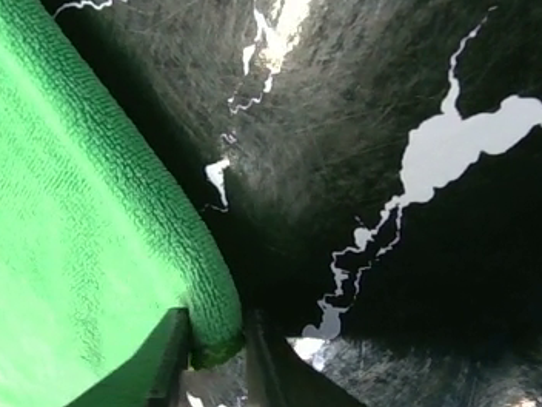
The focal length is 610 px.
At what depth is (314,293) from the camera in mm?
134

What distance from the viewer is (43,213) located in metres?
0.167

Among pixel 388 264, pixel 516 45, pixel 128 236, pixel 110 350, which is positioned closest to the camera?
pixel 516 45

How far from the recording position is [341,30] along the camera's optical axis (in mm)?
101

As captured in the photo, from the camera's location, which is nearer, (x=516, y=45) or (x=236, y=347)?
(x=516, y=45)

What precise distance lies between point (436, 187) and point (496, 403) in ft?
0.156

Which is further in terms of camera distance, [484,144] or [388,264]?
[388,264]

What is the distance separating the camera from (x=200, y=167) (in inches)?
5.33

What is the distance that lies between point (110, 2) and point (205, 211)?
5.0cm

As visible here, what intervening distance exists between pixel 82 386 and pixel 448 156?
0.541ft

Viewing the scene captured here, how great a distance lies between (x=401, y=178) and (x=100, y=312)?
0.347 feet

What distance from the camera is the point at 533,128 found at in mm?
92

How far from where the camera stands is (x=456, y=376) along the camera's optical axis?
122 mm

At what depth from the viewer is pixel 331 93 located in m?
0.108

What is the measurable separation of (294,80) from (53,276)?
111 millimetres

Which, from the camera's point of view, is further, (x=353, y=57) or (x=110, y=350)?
(x=110, y=350)

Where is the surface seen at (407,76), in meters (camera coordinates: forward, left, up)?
(0.099, -0.021, 0.020)

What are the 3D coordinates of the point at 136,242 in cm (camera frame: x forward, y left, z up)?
(13.9, 3.1, -0.9)

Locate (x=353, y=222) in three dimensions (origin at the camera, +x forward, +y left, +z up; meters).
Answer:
(0.118, -0.016, -0.004)

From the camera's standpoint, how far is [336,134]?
0.111 m

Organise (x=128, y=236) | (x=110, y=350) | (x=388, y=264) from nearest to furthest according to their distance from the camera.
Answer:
(x=388, y=264)
(x=128, y=236)
(x=110, y=350)

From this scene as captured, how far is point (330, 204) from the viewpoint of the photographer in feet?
0.392
